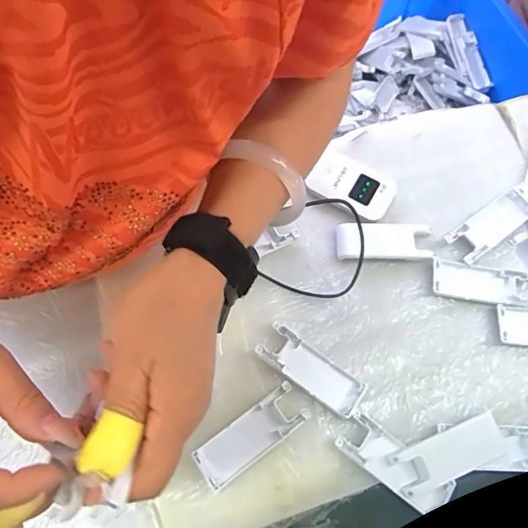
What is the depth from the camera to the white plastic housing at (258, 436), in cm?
39.2
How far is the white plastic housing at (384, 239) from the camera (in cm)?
47.2
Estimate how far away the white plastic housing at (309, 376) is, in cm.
41.8
